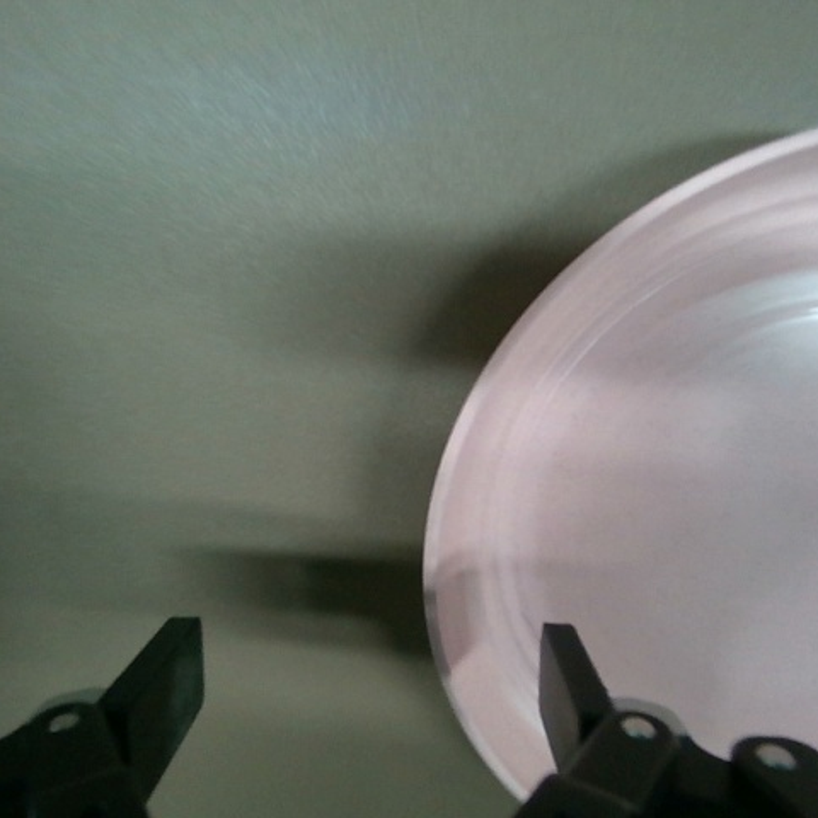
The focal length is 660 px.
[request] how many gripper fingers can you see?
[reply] two
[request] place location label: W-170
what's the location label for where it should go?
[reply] W-170
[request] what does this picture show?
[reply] a close view of a pale pink round dish on a grey-green surface, with black gripper fingers at the bottom.
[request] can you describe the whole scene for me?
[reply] a round, pale pink plate or shallow dish sits on a plain grey-green surface, partly cut off by the right edge of the photo. soft dark shadows fall on the surface to its left. two black gripper fingers poke in from the bottom, and the right one overlaps the dish.
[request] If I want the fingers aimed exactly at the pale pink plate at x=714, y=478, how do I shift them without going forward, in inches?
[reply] 3.4 to the right, 1.8 up
